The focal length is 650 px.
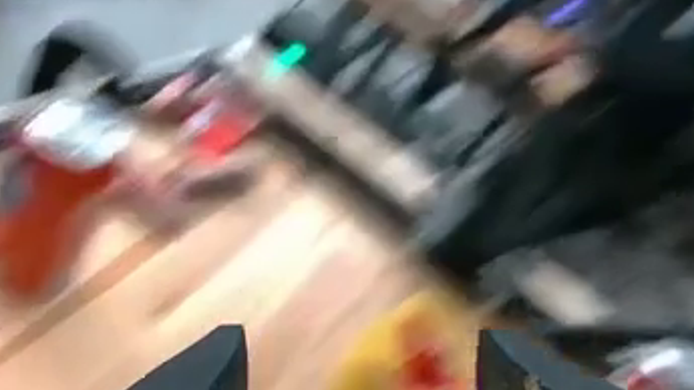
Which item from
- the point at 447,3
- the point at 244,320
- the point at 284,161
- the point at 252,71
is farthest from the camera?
the point at 447,3

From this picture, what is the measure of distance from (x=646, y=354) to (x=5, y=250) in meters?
0.532

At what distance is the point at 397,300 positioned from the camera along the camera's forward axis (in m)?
0.646

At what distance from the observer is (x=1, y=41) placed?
7.282 feet

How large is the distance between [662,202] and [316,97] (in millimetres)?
571

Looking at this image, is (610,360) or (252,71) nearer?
(610,360)

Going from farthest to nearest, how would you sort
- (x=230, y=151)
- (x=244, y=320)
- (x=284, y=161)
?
1. (x=284, y=161)
2. (x=230, y=151)
3. (x=244, y=320)

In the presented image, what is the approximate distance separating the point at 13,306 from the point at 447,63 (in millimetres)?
1470

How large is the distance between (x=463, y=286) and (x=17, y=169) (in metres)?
0.499

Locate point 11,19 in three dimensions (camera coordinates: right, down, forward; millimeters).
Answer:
(-1234, -644, 2368)

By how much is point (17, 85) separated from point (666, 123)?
2.138 meters

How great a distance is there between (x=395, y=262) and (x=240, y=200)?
18.3 centimetres

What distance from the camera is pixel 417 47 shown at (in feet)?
5.738

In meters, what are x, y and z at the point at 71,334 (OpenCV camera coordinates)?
(-0.178, 0.090, 0.405)

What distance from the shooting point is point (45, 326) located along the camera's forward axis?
399mm

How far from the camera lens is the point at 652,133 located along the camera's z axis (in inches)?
14.27

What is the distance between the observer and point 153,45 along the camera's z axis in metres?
2.831

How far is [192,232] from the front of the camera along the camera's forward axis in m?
0.553

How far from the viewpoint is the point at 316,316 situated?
0.556 m

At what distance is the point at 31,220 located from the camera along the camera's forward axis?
364mm

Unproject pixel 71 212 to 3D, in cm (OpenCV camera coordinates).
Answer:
(-15.8, 1.0, 36.5)

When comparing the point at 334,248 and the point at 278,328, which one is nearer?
the point at 278,328

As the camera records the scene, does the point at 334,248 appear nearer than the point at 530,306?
Yes
